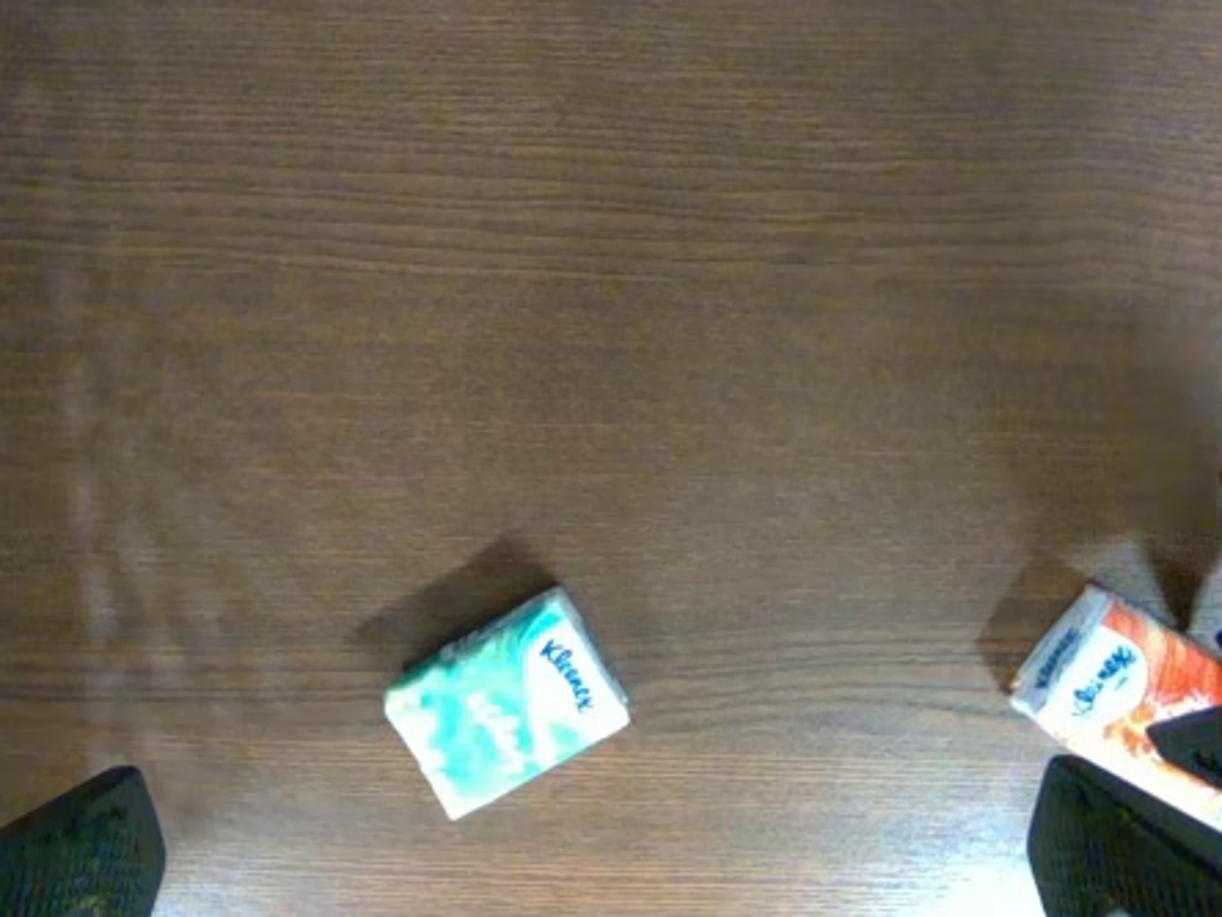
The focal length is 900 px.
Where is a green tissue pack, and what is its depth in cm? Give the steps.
Pixel: (510, 700)
Opposite edges: (412, 756), (595, 653)
Span in pixels = sqrt((595 - 412)^2 + (756 - 653)^2) = 210 px
Real span: about 7.4 cm
Depth = focal length * real span / span in pixels = 900 * 7.4 / 210 = 31.7 cm
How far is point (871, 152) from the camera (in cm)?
31.5
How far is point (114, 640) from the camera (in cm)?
34.2
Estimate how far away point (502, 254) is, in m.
0.322
